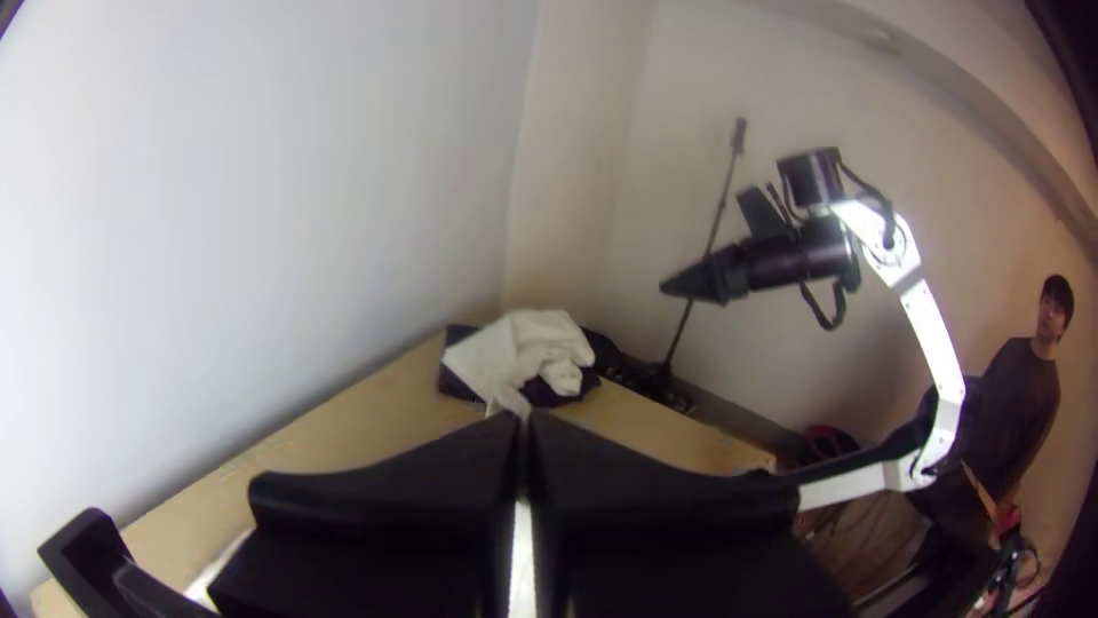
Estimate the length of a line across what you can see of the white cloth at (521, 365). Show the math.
Physical size ≈ 23.1 cm
Edges: (475, 392), (581, 331)
Size in pixels = √((581 - 475)² + (392 - 331)²) = 122 px
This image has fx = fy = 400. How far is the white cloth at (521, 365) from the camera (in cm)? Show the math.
Depth = focal length · physical size / size in pixels = 400 · 23.1 / 122 = 75.7 cm
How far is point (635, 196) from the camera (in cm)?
184.9
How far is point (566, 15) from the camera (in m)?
0.945
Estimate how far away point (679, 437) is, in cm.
67.9
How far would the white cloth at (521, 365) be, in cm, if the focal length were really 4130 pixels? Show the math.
Depth = focal length · physical size / size in pixels = 4130 · 23.1 / 122 = 782.0 cm
